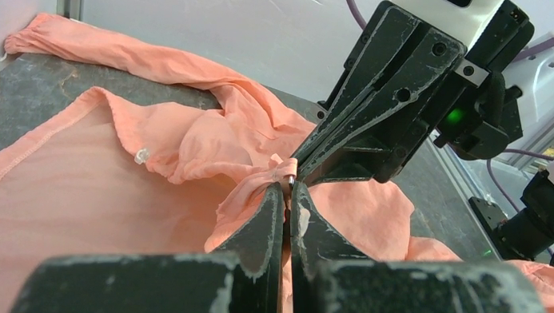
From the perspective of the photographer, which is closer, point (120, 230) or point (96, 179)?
point (120, 230)

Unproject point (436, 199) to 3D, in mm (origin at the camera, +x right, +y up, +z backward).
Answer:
(269, -72, -573)

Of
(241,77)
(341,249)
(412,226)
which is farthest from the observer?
(241,77)

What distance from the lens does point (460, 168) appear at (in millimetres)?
701

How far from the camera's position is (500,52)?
0.22 meters

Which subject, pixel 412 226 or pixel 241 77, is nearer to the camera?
pixel 412 226

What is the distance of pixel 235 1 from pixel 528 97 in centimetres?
46.4

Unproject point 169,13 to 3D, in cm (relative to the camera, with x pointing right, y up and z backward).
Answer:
(-18.4, 24.4, -58.9)

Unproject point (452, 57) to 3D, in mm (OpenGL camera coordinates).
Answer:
(94, 53, -179)

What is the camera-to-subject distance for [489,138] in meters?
0.24

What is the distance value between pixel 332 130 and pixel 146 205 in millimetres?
230

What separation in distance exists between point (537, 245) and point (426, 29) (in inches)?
19.40

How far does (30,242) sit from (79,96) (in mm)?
192

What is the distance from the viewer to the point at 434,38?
18.3 centimetres

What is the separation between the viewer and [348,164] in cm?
21.9

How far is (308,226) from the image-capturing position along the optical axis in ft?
0.31

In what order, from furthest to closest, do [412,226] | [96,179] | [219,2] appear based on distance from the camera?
[219,2]
[412,226]
[96,179]

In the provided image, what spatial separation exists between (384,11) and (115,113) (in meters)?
0.32

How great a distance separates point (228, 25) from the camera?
0.61 m

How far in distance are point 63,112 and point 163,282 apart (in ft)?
1.39

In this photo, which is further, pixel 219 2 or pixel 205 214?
pixel 219 2

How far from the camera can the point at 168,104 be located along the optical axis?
443mm

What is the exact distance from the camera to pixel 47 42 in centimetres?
44.7
